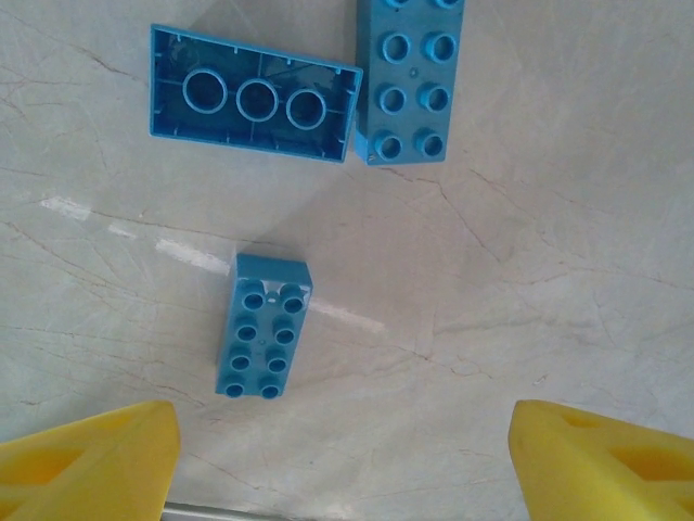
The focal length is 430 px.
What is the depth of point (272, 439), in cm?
24.4
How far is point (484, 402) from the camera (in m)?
0.270
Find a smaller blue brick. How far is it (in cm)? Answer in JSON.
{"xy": [273, 288], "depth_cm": 17.3}
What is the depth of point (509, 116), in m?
0.180
